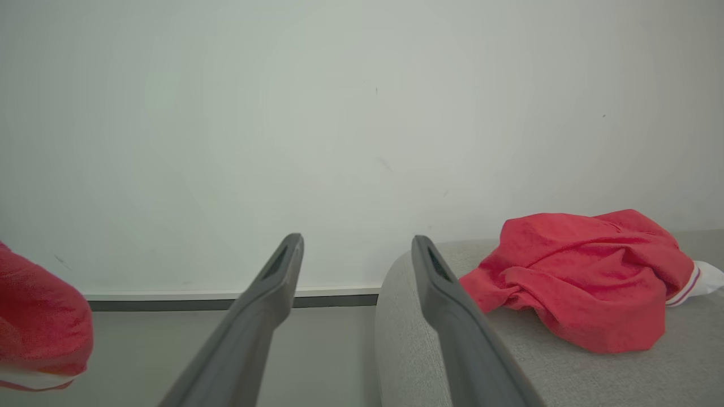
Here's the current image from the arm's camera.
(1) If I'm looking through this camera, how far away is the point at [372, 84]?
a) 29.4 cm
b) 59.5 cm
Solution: b
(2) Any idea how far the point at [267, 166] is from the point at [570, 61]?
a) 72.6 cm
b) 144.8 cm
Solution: a
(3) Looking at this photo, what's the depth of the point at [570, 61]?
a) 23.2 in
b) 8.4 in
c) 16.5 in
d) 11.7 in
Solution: a
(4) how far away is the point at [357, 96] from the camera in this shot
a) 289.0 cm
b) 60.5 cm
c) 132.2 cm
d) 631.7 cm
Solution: b
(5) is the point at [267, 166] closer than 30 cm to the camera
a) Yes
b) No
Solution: b
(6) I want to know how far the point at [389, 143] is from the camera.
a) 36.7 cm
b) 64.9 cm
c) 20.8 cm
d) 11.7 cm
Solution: b
